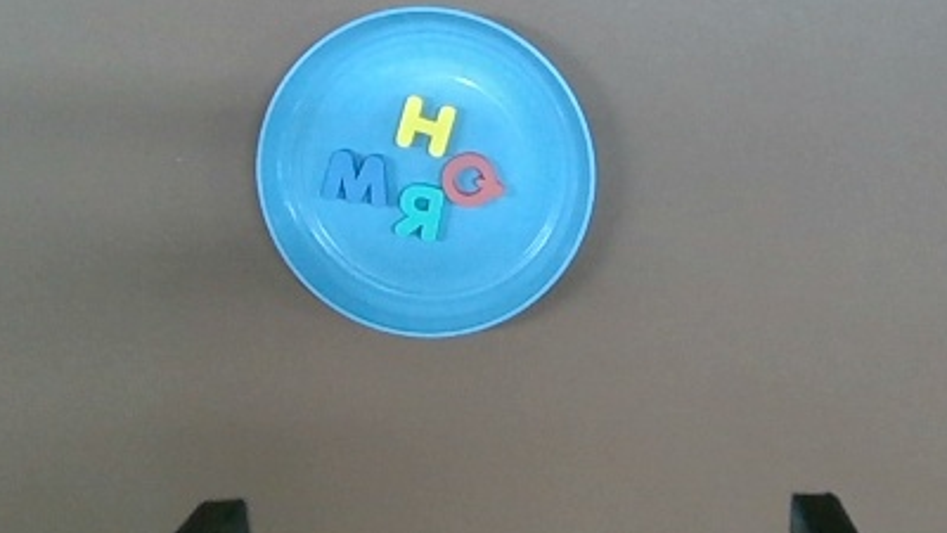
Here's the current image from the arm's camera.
- Can I get the width of the blue plate at (x=427, y=176), in inches? Answer in JSON.
- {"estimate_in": 7.7}
- Tell me how far into the scene the blue plate at (x=427, y=176) sits, measured from the camera. In inches, please. Answer in JSON.
- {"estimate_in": 21.8}
